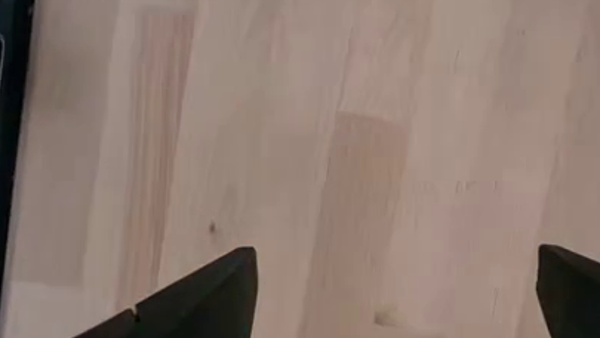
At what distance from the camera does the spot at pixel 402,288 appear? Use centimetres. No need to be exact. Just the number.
30
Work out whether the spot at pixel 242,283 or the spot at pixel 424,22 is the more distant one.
spot at pixel 424,22
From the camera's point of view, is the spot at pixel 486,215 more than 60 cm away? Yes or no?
no
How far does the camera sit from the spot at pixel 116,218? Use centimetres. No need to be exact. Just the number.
31
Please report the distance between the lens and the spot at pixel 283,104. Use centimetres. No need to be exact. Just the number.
30
